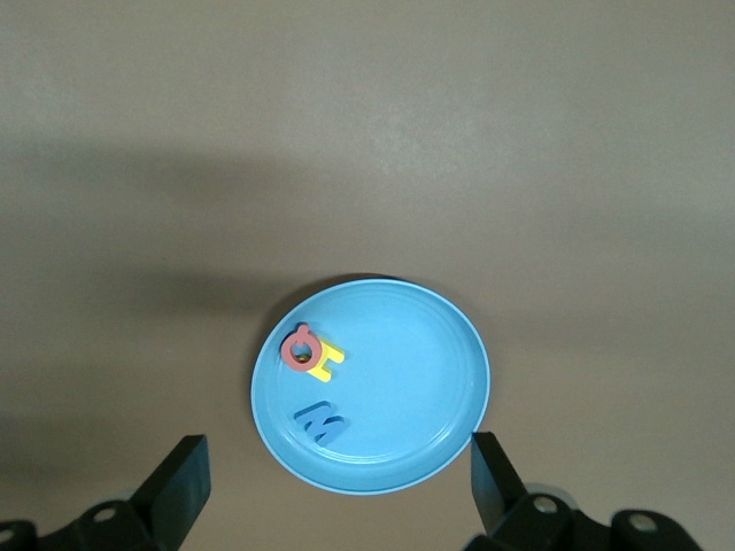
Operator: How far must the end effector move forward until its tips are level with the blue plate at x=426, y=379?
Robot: 22.0 cm
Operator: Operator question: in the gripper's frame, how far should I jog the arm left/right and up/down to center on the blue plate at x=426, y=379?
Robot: 6.2 cm to the right, 5.6 cm down
